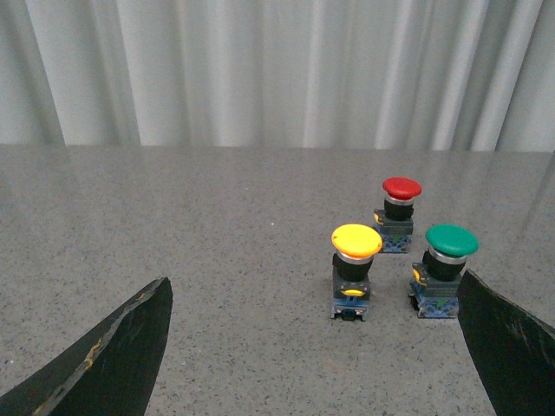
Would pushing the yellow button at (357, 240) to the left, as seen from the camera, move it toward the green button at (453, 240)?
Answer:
no
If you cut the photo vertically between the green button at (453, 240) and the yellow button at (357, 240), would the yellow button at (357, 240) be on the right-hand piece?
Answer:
no
